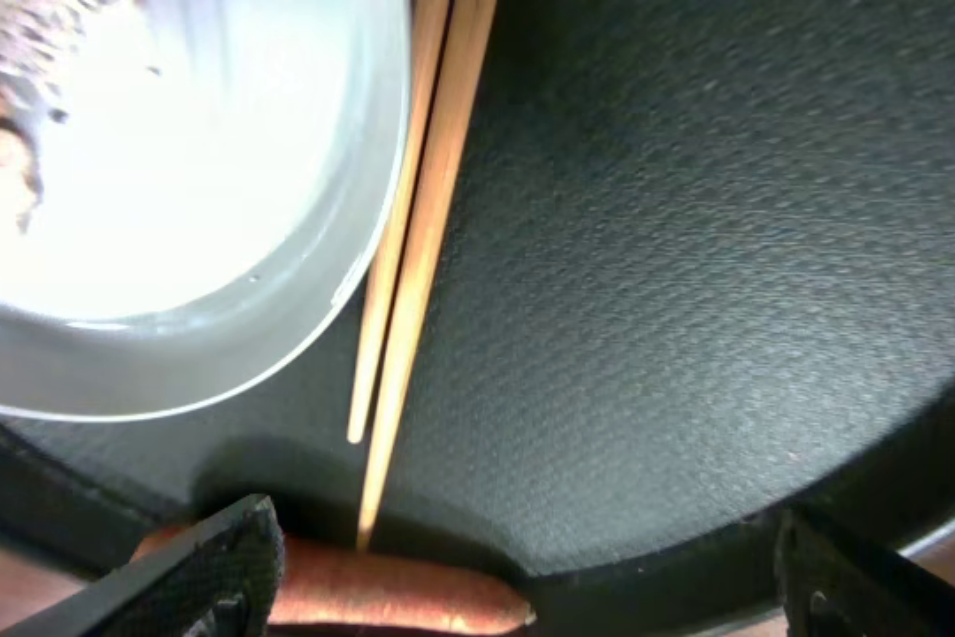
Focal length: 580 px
(1) In image terms, is the grey plate at pixel <149, 365> left of the end effector? True or false?
Solution: True.
(2) How far does the hand have to reach forward to get level with the grey plate at pixel <149, 365>, in inches?
Solution: It's 2.8 in.
